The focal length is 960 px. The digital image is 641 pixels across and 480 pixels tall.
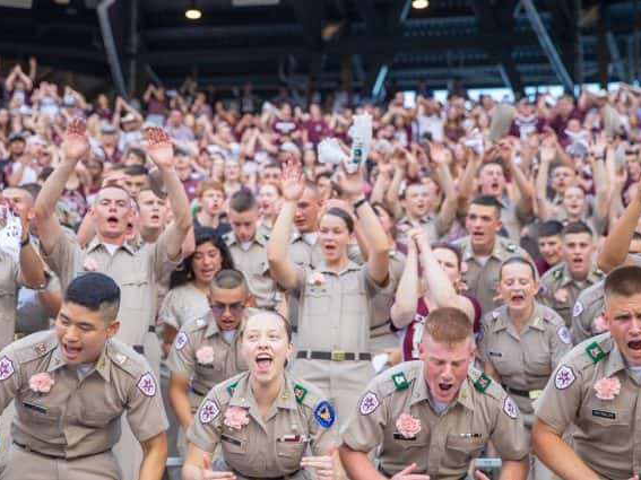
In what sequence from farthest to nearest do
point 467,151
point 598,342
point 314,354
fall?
point 467,151 > point 314,354 > point 598,342

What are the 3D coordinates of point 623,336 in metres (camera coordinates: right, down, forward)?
(1.43, 0.45, 4.55)

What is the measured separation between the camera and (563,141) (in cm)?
1431

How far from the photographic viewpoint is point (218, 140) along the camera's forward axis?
1444 centimetres

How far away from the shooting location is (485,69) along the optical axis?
26.1m

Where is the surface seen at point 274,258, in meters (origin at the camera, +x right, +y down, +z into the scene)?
(-0.31, 0.12, 6.33)

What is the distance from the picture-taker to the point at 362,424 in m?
4.72

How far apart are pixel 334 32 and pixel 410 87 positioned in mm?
4007

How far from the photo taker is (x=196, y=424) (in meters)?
5.03

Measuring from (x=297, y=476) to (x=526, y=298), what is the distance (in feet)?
6.88

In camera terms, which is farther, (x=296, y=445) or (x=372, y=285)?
(x=372, y=285)

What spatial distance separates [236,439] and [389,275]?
6.61 ft

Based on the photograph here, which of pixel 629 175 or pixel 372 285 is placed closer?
pixel 372 285

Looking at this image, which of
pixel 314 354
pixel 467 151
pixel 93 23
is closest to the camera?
pixel 314 354

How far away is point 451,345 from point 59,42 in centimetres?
2199

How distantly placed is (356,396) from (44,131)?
8.03 metres

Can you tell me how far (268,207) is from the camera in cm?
884

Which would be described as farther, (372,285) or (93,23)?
(93,23)

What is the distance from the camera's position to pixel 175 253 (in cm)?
651

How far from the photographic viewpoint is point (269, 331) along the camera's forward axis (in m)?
5.01

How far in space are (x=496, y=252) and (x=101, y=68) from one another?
20.3 m

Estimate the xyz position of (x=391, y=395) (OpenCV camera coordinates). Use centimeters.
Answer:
(35, 78, 478)

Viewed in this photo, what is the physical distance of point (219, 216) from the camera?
9267 mm
